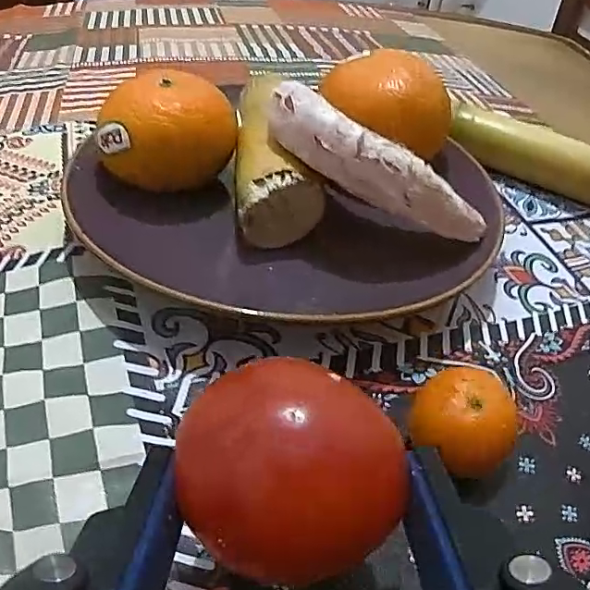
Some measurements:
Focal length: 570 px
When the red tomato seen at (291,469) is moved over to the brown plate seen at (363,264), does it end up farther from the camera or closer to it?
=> farther
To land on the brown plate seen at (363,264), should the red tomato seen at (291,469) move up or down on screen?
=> up
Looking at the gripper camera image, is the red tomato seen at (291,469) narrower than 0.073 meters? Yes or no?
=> yes
